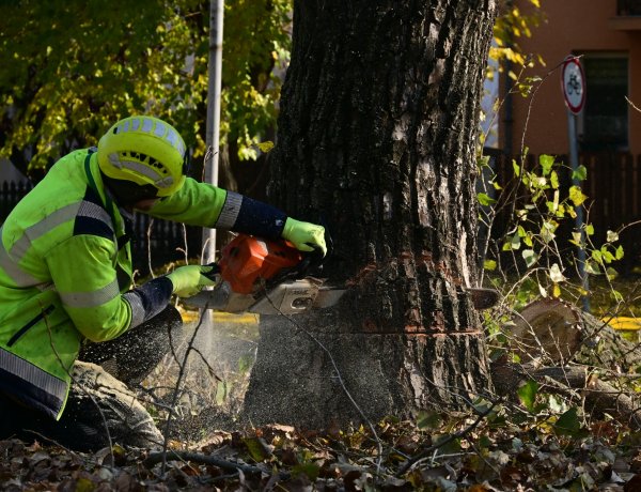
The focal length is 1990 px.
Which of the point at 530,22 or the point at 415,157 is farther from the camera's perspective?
the point at 530,22

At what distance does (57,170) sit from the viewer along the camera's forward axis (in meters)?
7.75

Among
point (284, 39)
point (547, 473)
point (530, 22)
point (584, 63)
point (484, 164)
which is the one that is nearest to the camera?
point (547, 473)

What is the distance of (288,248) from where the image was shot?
323 inches

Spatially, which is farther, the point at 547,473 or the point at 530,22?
the point at 530,22

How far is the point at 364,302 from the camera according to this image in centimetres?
832

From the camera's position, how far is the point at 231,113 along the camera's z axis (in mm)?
24032

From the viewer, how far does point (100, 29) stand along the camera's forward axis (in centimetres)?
2276

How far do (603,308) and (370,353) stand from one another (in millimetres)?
11854

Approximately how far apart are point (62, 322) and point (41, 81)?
18.4m

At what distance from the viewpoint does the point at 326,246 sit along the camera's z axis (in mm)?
8184

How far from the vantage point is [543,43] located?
1314 inches

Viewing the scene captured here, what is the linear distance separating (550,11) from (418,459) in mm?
28415

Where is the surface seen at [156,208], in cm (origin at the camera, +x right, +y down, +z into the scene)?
(-67, -16, 816)

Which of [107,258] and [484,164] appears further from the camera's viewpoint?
[484,164]

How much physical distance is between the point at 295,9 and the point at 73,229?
1.96 metres

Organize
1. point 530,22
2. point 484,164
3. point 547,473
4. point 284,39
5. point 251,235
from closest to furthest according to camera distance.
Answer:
point 547,473 < point 251,235 < point 484,164 < point 284,39 < point 530,22

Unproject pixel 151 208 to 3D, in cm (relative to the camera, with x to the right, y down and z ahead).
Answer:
(-69, -15, 809)

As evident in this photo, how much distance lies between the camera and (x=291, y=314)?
835 centimetres

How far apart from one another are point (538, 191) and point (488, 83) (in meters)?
25.8

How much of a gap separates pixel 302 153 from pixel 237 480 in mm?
2603

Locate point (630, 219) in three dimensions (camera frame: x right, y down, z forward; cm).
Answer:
(466, -39, 2987)

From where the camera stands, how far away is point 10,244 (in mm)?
7592
